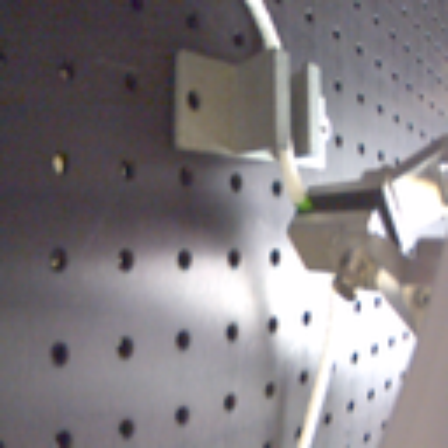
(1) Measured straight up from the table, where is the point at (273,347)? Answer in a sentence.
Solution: Its height is 0 mm.
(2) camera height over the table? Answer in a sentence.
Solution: The camera is at 127 mm.
